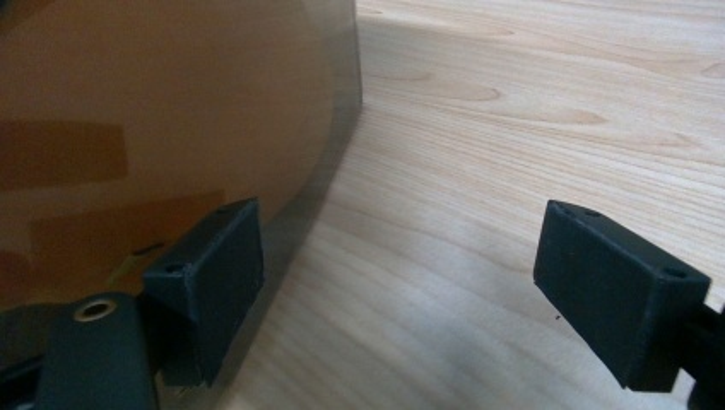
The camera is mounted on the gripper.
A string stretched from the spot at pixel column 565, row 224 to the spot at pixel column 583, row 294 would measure 17 mm.
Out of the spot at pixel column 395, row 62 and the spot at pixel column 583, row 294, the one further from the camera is the spot at pixel column 395, row 62.
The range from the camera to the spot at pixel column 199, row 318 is 68 mm.
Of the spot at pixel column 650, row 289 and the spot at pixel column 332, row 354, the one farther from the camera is the spot at pixel column 332, row 354.
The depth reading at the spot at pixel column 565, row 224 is 89 mm.
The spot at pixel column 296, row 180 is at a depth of 177 mm.
